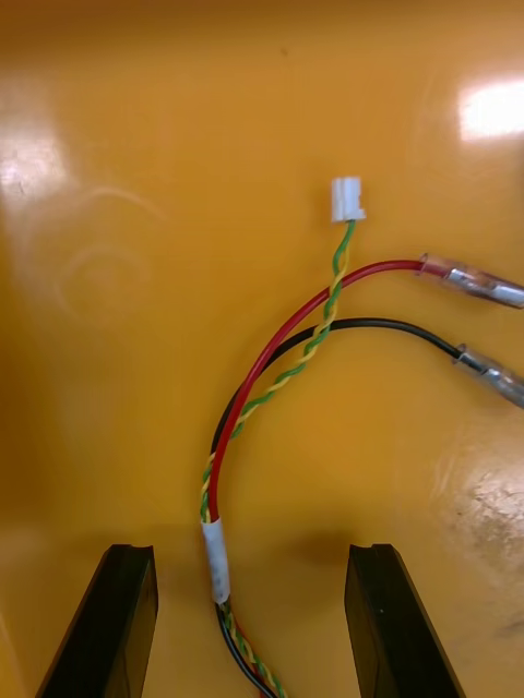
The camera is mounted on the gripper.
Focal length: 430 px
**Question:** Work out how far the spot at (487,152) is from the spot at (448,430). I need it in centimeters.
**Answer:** 6.1

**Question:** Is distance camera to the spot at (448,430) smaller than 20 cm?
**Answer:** Yes.

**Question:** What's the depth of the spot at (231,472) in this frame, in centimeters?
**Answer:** 10.4

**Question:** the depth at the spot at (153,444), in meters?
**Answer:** 0.103

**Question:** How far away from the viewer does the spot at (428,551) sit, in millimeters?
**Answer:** 110

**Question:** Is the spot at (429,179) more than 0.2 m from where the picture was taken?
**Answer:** No.

